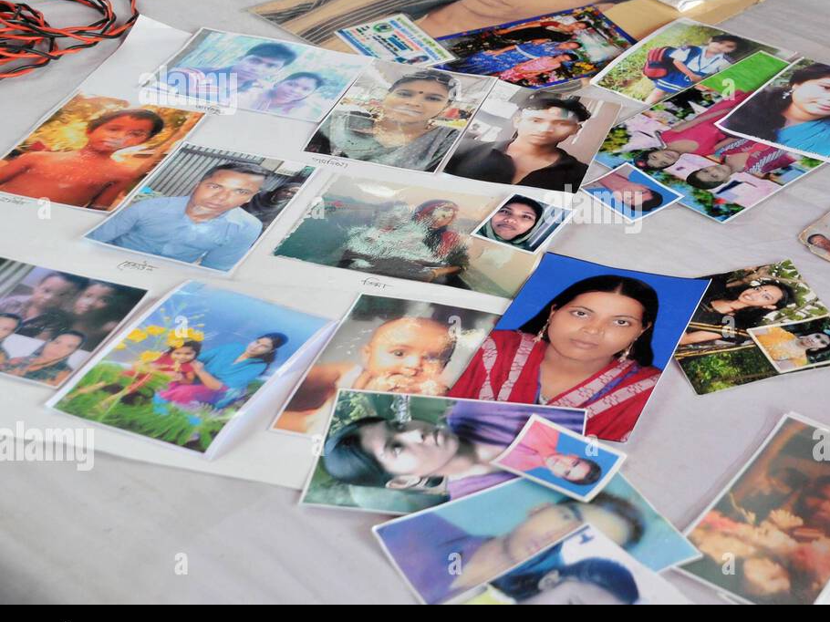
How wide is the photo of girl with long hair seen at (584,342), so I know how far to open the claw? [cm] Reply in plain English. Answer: The photo of girl with long hair seen at (584,342) measures 9.0 centimetres across.
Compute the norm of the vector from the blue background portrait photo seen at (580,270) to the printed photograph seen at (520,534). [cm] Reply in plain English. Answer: The Euclidean distance from the blue background portrait photo seen at (580,270) to the printed photograph seen at (520,534) measures 16.3 centimetres.
